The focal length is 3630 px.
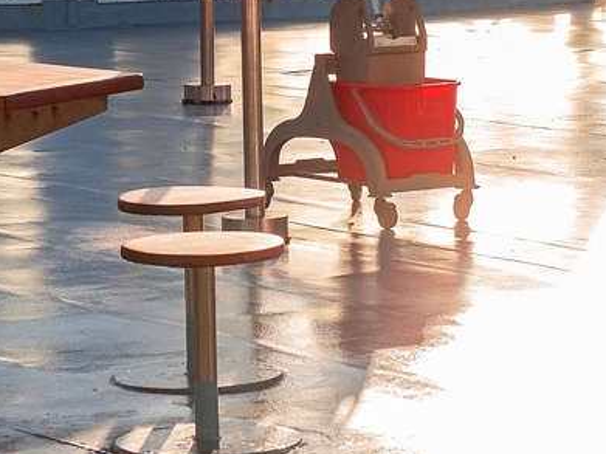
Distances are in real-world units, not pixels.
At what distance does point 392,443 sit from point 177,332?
2.11 meters

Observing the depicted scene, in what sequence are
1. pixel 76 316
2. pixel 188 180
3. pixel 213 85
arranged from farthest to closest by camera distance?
pixel 213 85, pixel 188 180, pixel 76 316

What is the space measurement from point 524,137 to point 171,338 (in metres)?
7.65

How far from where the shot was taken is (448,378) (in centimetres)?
911

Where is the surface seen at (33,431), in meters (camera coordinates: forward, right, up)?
(8.30, -0.62, -0.47)

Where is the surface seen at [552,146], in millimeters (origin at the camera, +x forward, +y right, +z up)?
(16855, 1161, 375)

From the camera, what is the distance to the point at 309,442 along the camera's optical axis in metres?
8.11

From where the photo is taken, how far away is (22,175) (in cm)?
1543

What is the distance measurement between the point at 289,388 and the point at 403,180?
4.03 meters

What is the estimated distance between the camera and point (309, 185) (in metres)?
15.3

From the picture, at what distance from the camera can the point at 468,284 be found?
11.3 metres

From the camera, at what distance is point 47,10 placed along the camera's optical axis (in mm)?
28756

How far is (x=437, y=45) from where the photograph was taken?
25535 mm

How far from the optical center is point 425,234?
42.5 ft

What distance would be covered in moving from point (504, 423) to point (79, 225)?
5.08 meters

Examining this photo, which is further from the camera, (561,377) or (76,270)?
(76,270)

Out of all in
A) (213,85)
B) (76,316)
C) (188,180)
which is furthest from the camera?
(213,85)

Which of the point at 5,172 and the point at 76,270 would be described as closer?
the point at 76,270

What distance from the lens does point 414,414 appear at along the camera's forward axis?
335 inches

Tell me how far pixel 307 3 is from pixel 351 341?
2047 cm

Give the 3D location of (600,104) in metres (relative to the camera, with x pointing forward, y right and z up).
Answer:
(19.62, 1.61, 0.66)

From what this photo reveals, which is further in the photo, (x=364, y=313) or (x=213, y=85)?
(x=213, y=85)

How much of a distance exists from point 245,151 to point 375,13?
0.89 m
